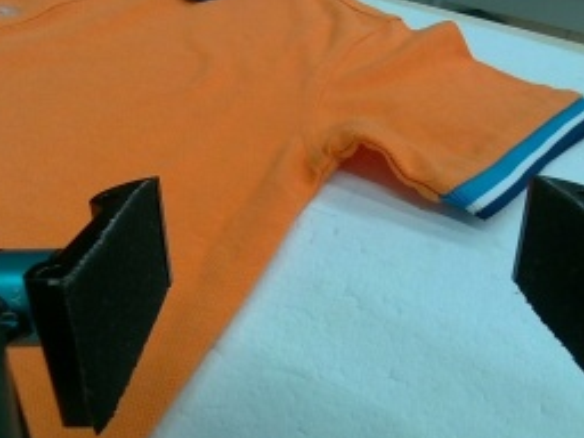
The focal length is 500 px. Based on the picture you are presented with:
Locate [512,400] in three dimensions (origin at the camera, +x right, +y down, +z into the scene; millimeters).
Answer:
(62, 52, 137)

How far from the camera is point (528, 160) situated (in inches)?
8.63

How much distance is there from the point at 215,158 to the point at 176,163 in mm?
16

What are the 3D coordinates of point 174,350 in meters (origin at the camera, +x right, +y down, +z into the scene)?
(-0.033, 0.037, 0.139)

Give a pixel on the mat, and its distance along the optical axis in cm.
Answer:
(414, 361), 14.4 cm

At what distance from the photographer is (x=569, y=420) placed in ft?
0.440

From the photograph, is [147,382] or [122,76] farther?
[122,76]

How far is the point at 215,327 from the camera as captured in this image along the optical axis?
0.477 feet

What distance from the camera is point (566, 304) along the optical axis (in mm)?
92

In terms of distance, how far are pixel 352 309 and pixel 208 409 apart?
5.4 cm

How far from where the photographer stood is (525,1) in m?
1.526

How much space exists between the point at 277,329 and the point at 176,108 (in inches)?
4.96

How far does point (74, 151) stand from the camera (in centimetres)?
20.0

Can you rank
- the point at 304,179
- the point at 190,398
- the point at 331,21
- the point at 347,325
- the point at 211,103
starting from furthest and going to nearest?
the point at 331,21 → the point at 211,103 → the point at 304,179 → the point at 347,325 → the point at 190,398

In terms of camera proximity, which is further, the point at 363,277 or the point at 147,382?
the point at 363,277

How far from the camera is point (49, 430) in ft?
0.393

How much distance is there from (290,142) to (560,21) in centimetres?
165.1

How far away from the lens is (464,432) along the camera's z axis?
129 mm
